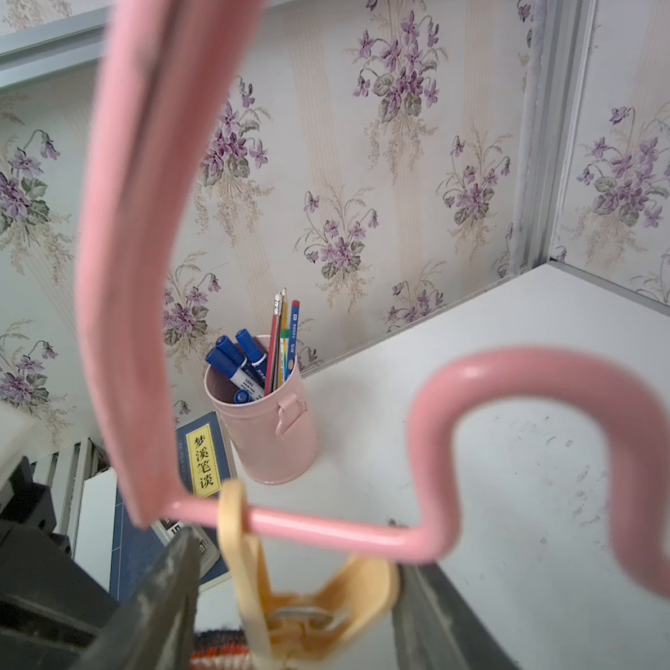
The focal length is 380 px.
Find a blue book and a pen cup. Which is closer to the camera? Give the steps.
Blue book: at (206, 467), depth ≈ 42.1 cm
Pen cup: at (270, 425), depth ≈ 35.0 cm
Depths: 35.0 < 42.1
Closer to the camera: pen cup
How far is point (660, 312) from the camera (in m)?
0.453
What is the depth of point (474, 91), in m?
0.487
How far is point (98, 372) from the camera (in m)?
0.068
